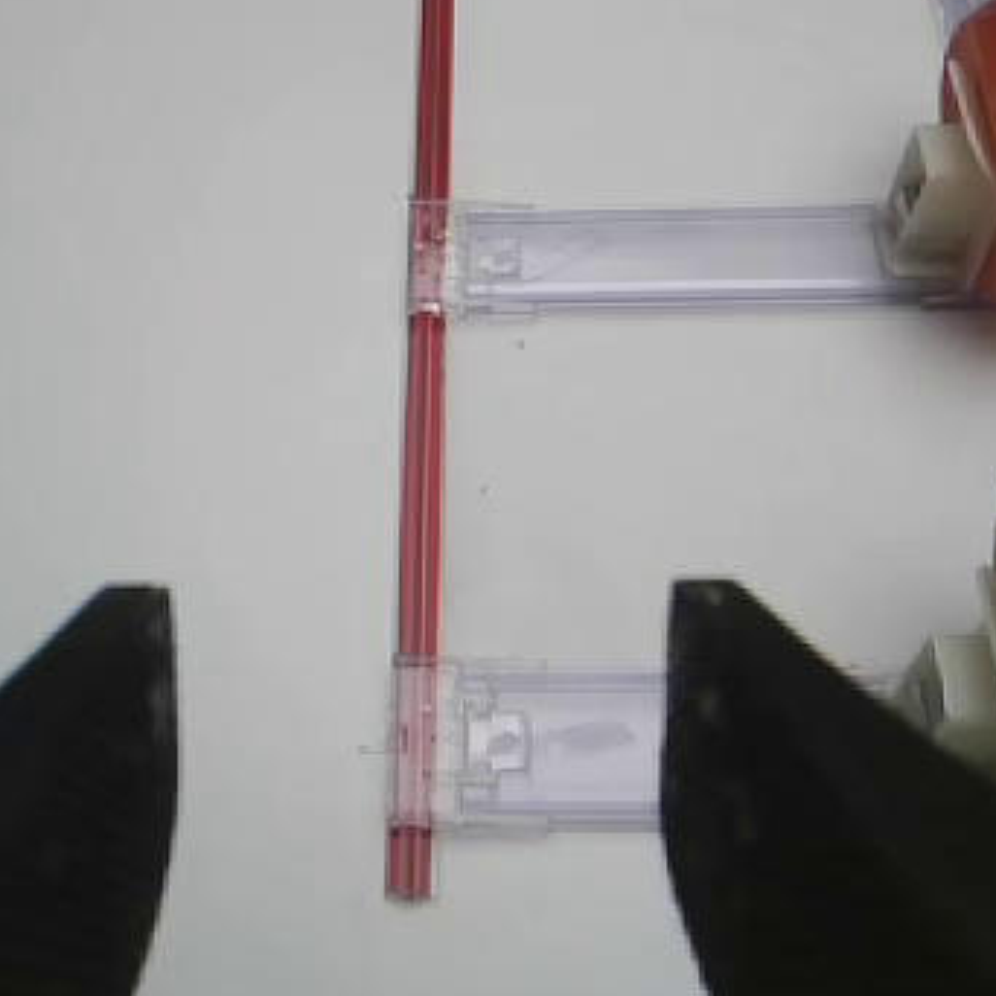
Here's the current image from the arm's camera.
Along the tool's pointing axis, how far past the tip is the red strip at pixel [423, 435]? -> 24.2 cm.
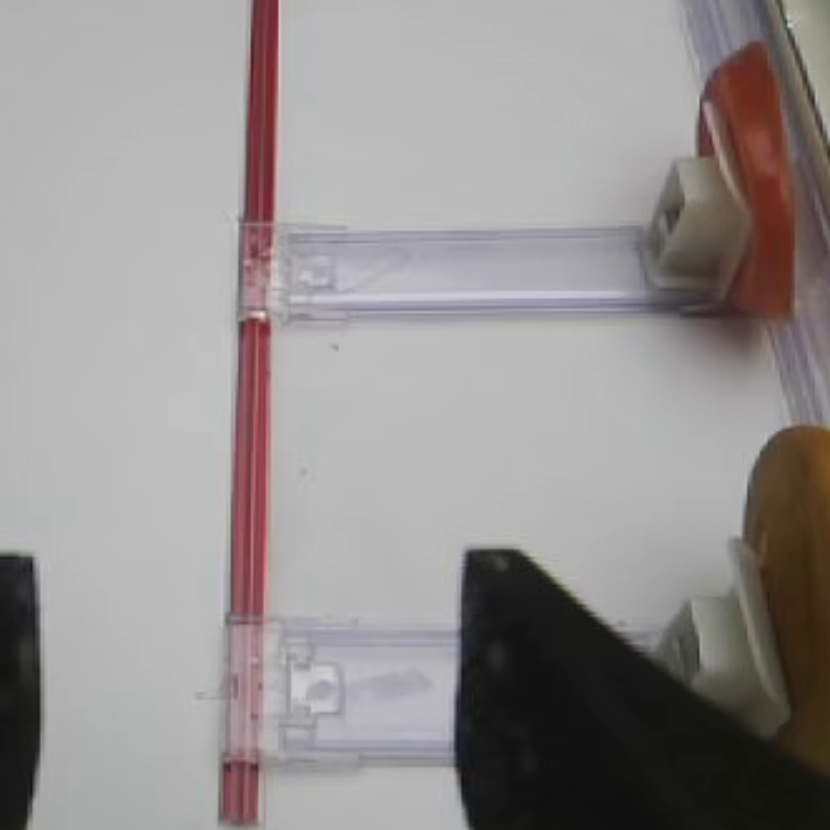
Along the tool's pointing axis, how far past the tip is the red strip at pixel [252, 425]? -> 24.2 cm.
